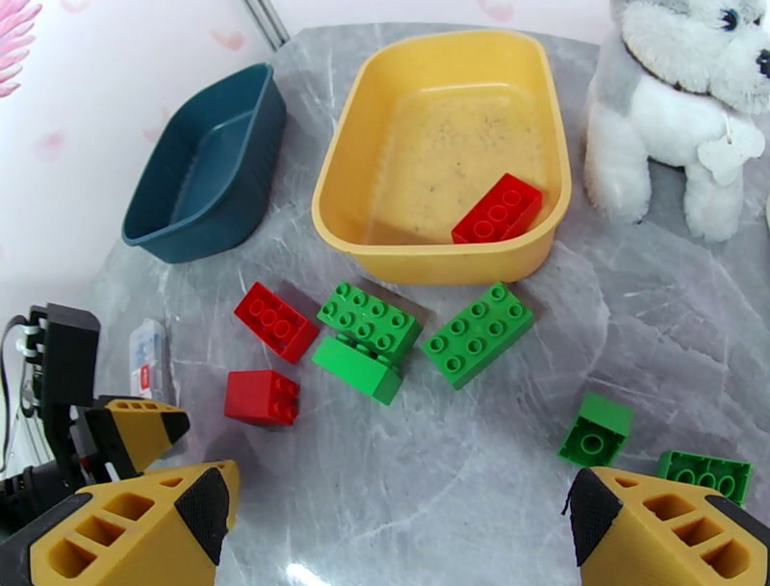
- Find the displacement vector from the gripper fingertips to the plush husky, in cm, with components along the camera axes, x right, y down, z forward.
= (15.0, -16.1, 5.9)
